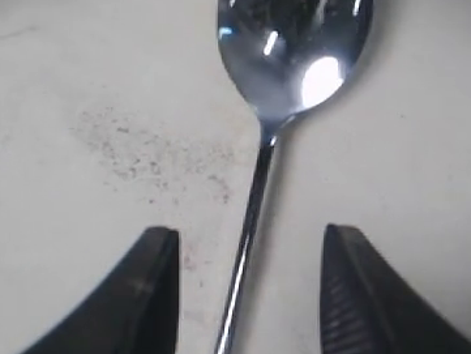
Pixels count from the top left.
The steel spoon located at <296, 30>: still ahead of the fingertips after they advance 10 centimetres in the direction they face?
no

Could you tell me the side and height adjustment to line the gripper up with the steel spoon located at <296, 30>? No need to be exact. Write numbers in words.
right by one centimetre, up by three centimetres

